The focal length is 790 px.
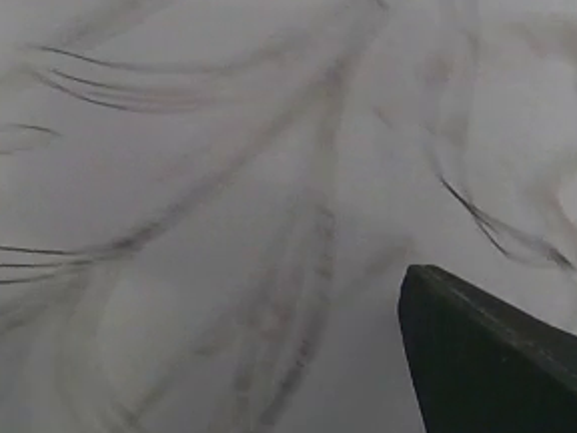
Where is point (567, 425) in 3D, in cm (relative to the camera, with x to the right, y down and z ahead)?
(3.0, 2.3, 9.2)

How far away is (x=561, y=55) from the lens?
0.17 metres

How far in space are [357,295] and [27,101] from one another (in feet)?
0.27

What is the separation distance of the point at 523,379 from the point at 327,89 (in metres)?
0.08

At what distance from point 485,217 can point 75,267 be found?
8.4 centimetres

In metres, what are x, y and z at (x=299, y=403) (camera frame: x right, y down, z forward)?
(0.002, 0.037, 0.158)

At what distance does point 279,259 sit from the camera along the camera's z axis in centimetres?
16.2

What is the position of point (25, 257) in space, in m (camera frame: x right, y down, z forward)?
(-0.055, 0.009, 0.158)

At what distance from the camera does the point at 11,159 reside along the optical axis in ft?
0.53

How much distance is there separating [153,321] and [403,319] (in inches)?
1.94

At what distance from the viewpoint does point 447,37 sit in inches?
6.72

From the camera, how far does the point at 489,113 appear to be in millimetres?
169

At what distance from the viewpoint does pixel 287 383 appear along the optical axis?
158mm

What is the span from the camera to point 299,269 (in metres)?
0.16

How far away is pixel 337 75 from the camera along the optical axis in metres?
0.17

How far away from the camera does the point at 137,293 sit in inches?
6.25
